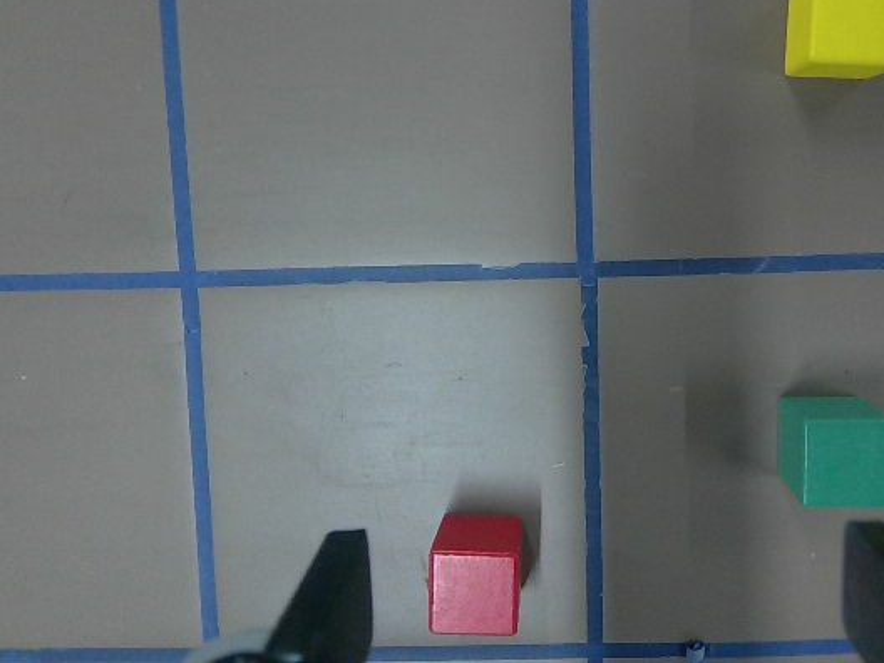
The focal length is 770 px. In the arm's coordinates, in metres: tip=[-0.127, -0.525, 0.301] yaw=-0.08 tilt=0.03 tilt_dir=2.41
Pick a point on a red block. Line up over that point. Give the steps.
Red block: pixel (474, 580)
Spot straight below the gripper: (573, 314)
Offset right in the image ≈ -0.057 m
Offset up in the image ≈ -0.145 m
Image right, in the arm's axes = (cos(yaw), sin(yaw)) = (cos(-0.08), sin(-0.08)) = (0.997, -0.080)
Image up, in the arm's axes = (-sin(yaw), cos(yaw)) = (0.080, 0.997)
Move = offset right · image right + offset up · image up = -0.057 · (0.997, -0.080) + (-0.145) · (0.080, 0.997) = (-0.068, -0.140) m
Goal = tip + move = (-0.127, -0.525) + (-0.068, -0.140) = (-0.195, -0.665) m
Length of the move = √((-0.068)² + (-0.140)²) = 0.156 m
Lined up before moving (within 0.02 m)? 0.156 ≥ 0.02, so no
